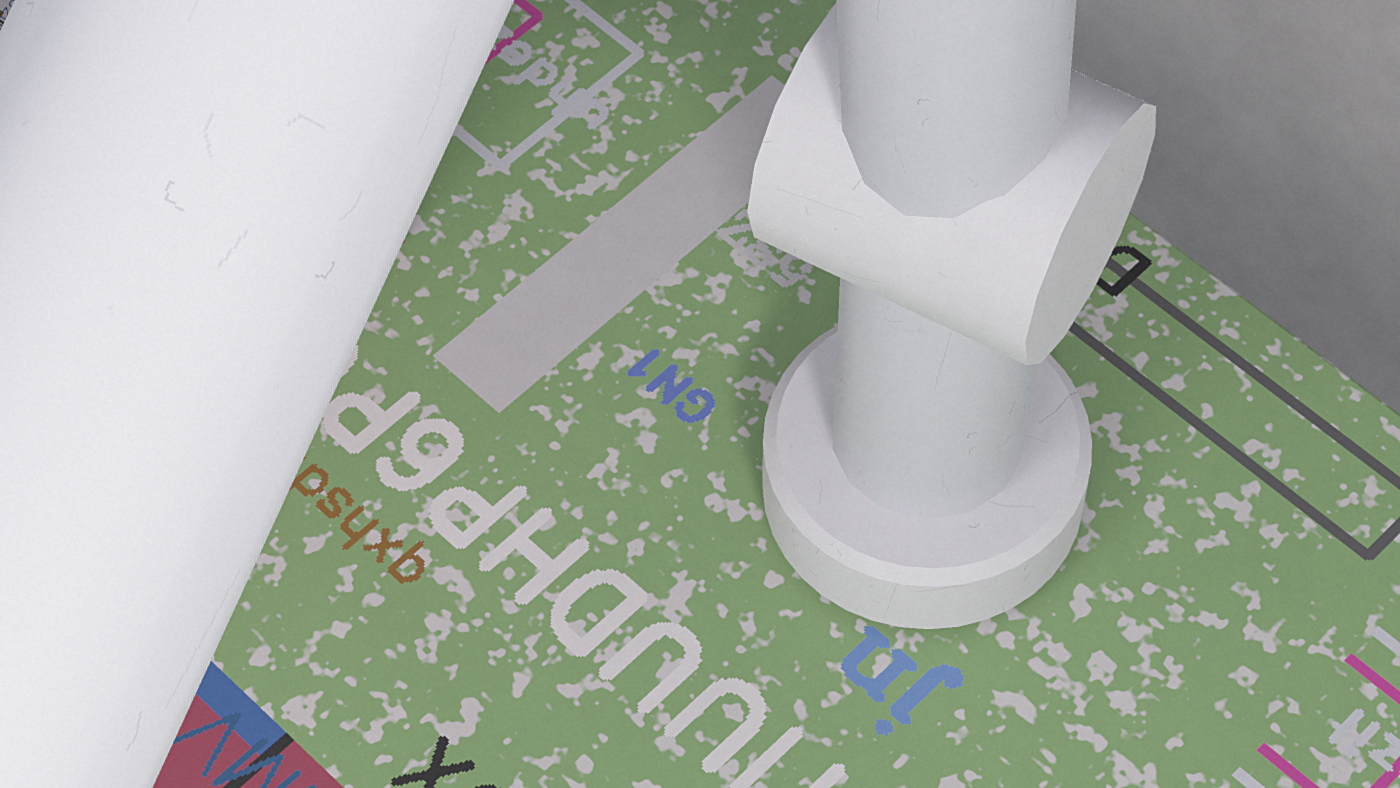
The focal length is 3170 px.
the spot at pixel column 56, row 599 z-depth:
38.3 cm.
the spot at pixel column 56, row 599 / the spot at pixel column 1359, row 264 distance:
126.2 cm.
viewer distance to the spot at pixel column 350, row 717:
94.7 cm.
